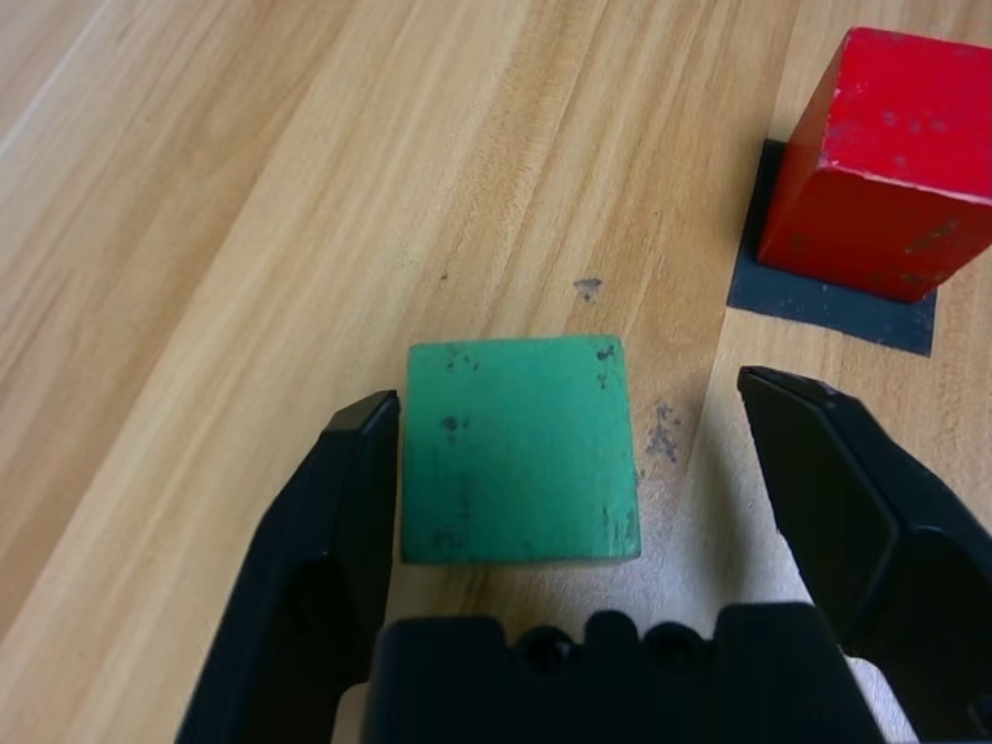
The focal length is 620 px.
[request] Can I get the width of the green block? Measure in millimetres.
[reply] 43
